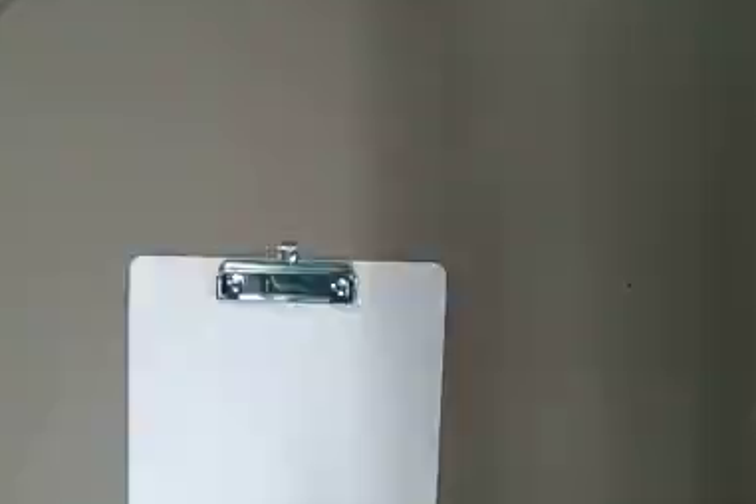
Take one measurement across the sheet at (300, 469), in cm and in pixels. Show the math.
Actual size ≈ 22.4 cm
Opposite edges: (128, 464), (437, 474)
Apparent size = sqrt((437 - 128)^2 + (474 - 464)^2) = 309 px
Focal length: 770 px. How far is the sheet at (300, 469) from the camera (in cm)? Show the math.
Distance = focal length * actual size / apparent size = 770 * 22.4 / 309 = 55.8 cm
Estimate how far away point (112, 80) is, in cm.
54.0
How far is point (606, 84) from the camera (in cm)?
52.7
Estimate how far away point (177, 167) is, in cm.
54.3
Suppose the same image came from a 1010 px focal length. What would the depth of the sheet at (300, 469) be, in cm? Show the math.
Distance = focal length * actual size / apparent size = 1010 * 22.4 / 309 = 73.2 cm
